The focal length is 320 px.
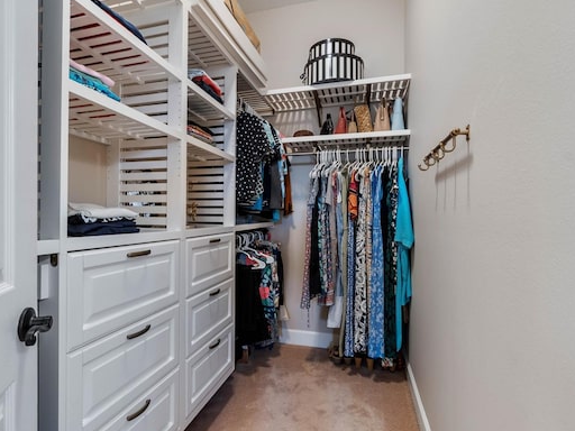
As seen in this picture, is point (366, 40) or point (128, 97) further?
point (366, 40)

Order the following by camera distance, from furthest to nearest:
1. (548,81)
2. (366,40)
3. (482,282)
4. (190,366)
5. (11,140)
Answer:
(366,40) > (190,366) > (482,282) > (548,81) > (11,140)

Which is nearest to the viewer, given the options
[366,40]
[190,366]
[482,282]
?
[482,282]

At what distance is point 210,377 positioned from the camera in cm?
167

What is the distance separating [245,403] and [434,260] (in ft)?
4.30

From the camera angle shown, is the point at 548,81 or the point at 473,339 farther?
the point at 473,339

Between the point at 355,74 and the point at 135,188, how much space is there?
1650 mm

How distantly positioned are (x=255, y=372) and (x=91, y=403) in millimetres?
1436

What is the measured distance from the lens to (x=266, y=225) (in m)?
2.54

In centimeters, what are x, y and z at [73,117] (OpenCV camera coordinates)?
(-89, -41, 128)

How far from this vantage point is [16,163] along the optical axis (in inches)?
21.0

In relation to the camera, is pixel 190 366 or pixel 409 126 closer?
pixel 190 366

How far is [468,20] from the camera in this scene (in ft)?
3.48

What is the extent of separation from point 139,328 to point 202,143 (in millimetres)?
915

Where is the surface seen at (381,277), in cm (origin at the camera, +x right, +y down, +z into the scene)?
(60, 41, 215)

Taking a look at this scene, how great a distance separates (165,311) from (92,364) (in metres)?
0.36

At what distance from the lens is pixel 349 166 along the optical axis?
2.39 m

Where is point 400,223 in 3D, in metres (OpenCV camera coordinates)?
(0.70, 0.06, 2.10)

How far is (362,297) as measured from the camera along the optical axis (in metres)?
2.20

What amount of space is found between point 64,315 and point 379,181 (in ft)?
6.20

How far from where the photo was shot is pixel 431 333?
1.54 meters

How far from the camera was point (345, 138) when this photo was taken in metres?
2.37

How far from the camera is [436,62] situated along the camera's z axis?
1.52 meters
